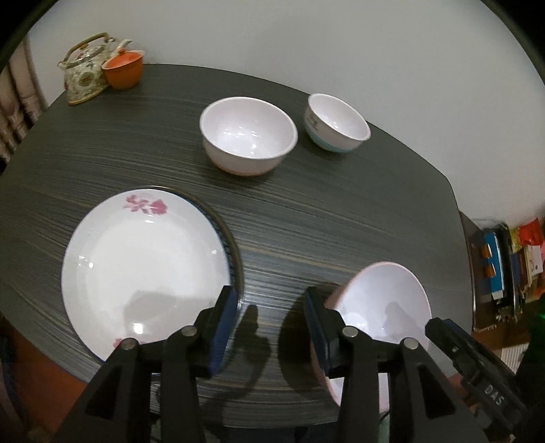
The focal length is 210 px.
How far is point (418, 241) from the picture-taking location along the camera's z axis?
0.301 meters

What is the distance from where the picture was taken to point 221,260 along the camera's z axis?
165 mm

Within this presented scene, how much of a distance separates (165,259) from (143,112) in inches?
9.70

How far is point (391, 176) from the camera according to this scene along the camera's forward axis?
0.340 m

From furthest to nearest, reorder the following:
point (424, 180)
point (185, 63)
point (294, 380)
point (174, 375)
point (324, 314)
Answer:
point (424, 180)
point (185, 63)
point (294, 380)
point (324, 314)
point (174, 375)

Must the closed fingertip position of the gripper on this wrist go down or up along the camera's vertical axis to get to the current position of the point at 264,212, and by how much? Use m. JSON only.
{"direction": "up", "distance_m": 0.059}

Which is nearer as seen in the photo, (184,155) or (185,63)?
(184,155)

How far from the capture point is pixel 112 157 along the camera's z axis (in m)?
0.207

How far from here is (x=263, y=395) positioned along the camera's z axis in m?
0.168

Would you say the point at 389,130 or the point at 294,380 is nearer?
the point at 294,380

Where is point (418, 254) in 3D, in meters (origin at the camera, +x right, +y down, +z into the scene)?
(0.254, 0.035, 0.292)

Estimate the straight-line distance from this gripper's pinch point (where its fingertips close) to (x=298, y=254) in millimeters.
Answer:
107

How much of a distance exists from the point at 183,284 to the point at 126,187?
14.0cm

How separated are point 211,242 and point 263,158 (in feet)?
0.298

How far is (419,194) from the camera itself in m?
0.355

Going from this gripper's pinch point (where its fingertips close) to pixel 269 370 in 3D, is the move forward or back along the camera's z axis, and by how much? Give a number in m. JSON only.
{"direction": "forward", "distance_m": 0.049}

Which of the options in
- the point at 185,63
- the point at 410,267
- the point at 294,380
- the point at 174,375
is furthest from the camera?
the point at 185,63

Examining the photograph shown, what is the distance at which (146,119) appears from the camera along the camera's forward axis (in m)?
0.241

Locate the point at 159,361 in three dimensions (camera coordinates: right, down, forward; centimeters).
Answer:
(-4.3, 4.9, 6.2)

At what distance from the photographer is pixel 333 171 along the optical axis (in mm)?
293

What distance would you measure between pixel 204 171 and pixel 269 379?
0.244 meters

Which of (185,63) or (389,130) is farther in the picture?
(389,130)

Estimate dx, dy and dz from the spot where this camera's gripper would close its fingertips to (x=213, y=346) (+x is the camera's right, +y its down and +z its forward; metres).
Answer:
(-0.022, 0.009, -0.060)

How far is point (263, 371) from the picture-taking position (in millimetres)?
178

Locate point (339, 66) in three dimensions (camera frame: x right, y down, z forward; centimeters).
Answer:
(13.6, -32.9, 29.6)

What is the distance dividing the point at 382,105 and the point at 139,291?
1.750ft

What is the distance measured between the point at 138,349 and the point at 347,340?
83 mm
